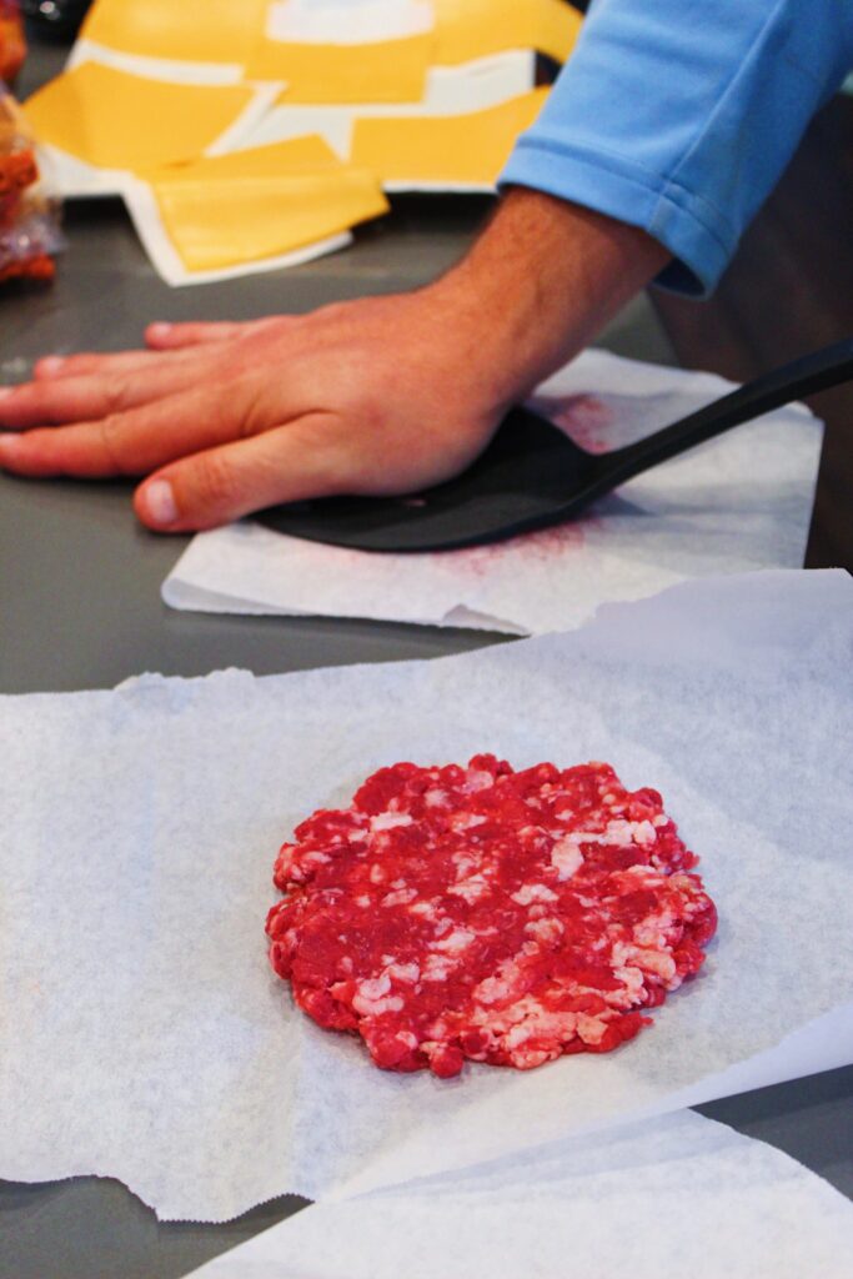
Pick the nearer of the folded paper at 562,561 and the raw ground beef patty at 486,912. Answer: raw ground beef patty
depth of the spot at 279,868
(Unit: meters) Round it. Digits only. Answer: 0.65
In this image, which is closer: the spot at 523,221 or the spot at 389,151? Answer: spot at 523,221
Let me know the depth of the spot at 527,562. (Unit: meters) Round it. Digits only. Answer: 0.77
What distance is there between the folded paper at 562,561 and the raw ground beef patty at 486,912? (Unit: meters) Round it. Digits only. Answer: 0.18
